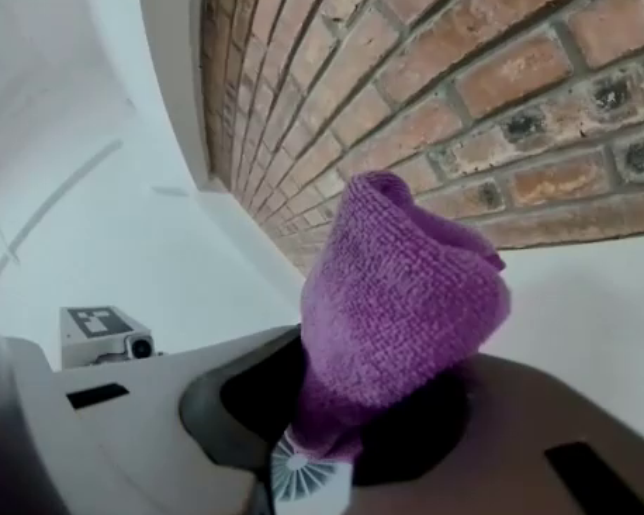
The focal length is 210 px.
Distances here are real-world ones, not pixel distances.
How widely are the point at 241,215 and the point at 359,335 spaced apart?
1.312m

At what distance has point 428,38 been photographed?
124 millimetres

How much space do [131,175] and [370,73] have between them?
152.1 centimetres

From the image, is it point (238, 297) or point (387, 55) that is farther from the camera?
point (238, 297)

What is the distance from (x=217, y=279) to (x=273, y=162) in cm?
93.7

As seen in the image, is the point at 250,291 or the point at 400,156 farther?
the point at 250,291

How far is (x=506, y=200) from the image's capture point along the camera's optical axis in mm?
196

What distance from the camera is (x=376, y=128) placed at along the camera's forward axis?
0.827 feet

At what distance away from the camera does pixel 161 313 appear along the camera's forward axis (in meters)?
1.080

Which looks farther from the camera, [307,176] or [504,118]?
[307,176]

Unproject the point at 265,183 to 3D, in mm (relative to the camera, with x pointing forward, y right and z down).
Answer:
(700, -202, -255)

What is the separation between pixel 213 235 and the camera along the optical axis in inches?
47.77

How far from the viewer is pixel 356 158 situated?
12.69 inches

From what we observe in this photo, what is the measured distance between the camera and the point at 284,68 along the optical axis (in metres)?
0.263

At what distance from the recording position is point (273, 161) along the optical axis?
0.529 metres

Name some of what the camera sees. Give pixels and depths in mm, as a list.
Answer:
- fuzzy purple cloth (398, 294): 66 mm

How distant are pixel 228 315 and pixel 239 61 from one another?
127.7cm

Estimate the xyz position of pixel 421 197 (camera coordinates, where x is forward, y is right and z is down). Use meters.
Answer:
(0.291, 0.149, -0.086)
